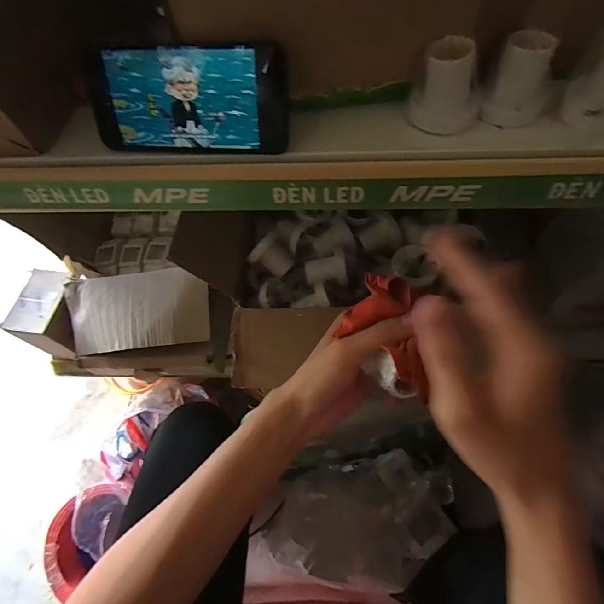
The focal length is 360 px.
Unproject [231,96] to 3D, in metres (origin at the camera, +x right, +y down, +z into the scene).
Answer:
(-0.056, -0.163, 0.285)

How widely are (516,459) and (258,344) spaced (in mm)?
288

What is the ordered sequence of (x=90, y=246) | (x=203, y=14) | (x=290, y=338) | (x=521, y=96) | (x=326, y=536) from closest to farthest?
(x=203, y=14) < (x=521, y=96) < (x=290, y=338) < (x=326, y=536) < (x=90, y=246)

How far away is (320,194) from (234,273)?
198mm

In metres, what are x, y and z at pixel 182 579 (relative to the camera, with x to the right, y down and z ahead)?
(-0.094, 0.219, 0.281)

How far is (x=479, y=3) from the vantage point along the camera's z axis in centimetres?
26.9

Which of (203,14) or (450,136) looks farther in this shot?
(450,136)

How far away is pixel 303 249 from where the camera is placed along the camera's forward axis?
50.2 centimetres

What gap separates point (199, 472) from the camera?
29.5 cm

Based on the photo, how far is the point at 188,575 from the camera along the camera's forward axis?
283 mm

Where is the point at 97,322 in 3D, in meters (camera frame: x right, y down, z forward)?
(-0.340, 0.034, 0.594)

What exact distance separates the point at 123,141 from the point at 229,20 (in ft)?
0.433

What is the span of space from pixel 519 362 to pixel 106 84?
36.0 cm

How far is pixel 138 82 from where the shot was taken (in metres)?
0.289

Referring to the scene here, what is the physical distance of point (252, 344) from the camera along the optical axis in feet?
1.397

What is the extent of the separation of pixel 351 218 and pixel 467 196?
0.669 ft

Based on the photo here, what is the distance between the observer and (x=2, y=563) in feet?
2.958

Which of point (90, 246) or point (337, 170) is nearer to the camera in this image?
point (337, 170)

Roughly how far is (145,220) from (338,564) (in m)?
0.702

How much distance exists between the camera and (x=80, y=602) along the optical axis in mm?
257

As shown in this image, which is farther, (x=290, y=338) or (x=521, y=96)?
(x=290, y=338)

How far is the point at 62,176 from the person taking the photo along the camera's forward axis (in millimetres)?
323

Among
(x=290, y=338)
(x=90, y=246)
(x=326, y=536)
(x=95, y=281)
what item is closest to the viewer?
(x=290, y=338)
